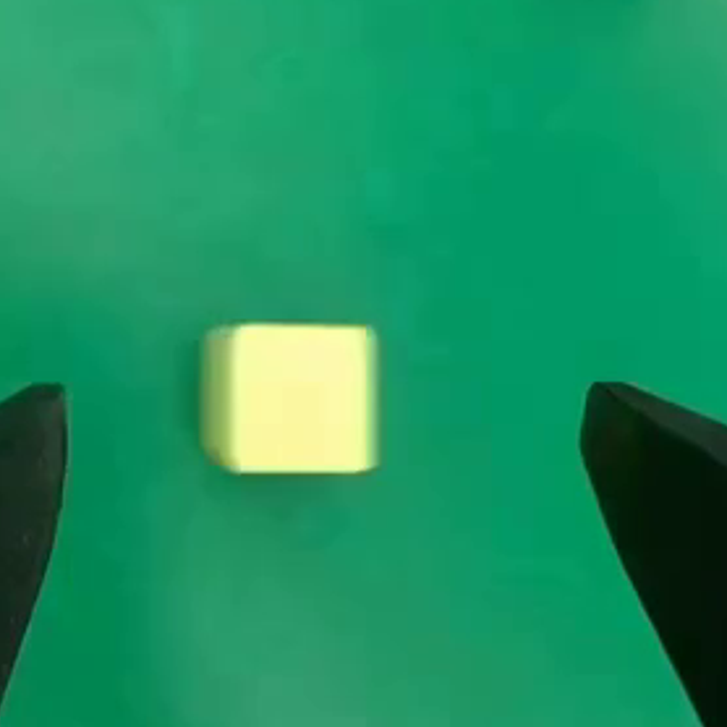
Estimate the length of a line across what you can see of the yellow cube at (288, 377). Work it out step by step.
True size ≈ 3.0 cm
Endpoints: (288, 322), (288, 474)
Size in the image = 474 - 322 = 152 px
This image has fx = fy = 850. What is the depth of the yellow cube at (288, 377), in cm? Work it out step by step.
Distance = focal length * true size / size in the image = 850 * 3.0 / 152 = 16.8 cm
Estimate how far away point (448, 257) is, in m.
0.21
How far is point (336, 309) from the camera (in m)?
0.20
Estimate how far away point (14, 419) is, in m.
0.09
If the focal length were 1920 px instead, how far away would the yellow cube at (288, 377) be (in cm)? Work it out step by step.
Distance = focal length * true size / size in the image = 1920 * 3.0 / 152 = 37.9 cm
